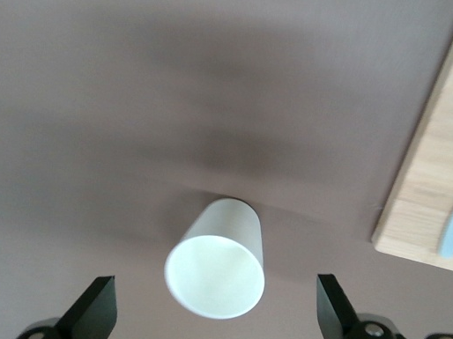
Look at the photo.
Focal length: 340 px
Determine the physical width of the cup. Answer: About 7.1 cm across.
what is distance of the cup to the camera Answer: I'd say 28.0 cm.
